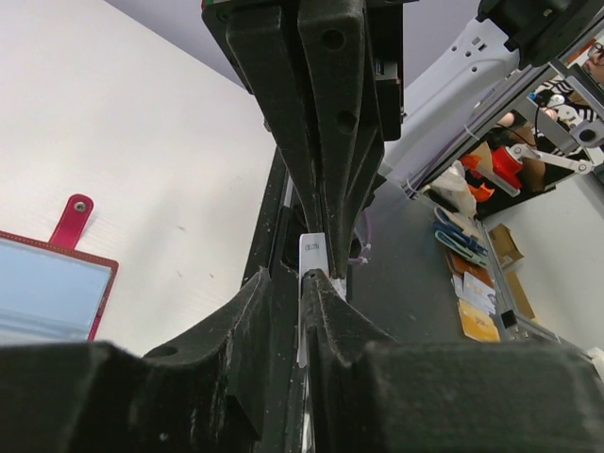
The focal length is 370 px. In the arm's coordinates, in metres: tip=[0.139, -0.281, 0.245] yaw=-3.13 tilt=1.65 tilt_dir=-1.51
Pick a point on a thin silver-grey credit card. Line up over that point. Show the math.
Thin silver-grey credit card: at (312, 253)
Going straight down, the gripper lands at: (142, 433)
Error right in the picture ~ 0.015 m
Error up in the picture ~ 0.024 m
Picture right, in the arm's axes = (cos(yaw), sin(yaw)) = (cos(-3.13), sin(-3.13)) = (-1.000, -0.012)
Picture up, in the arm's axes = (-sin(yaw), cos(yaw)) = (0.012, -1.000)
Move = error right * picture right + error up * picture up = 0.015 * (-1.000, -0.012) + 0.024 * (0.012, -1.000) = (-0.015, -0.024) m
Target = tip + move = (0.139, -0.281) + (-0.015, -0.024) = (0.124, -0.305) m
Distance to move = sqrt((-0.015)**2 + (-0.024)**2) = 0.028 m
Lined up to begin with (within 0.02 m)? 0.028 >= 0.02, so no
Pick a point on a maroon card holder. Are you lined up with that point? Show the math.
Maroon card holder: at (52, 288)
Going straight down, the gripper lands at: (142, 433)
Error right in the picture ~ -0.105 m
Error up in the picture ~ 0.090 m
Picture right, in the arm's axes = (cos(yaw), sin(yaw)) = (cos(-3.13), sin(-3.13)) = (-1.000, -0.012)
Picture up, in the arm's axes = (-sin(yaw), cos(yaw)) = (0.012, -1.000)
Move = error right * picture right + error up * picture up = -0.105 * (-1.000, -0.012) + 0.090 * (0.012, -1.000) = (0.106, -0.089) m
Target = tip + move = (0.139, -0.281) + (0.106, -0.089) = (0.245, -0.370) m
Distance to move = sqrt(0.106**2 + (-0.089)**2) = 0.138 m
Lined up (within 0.02 m)? 0.138 >= 0.02, so no
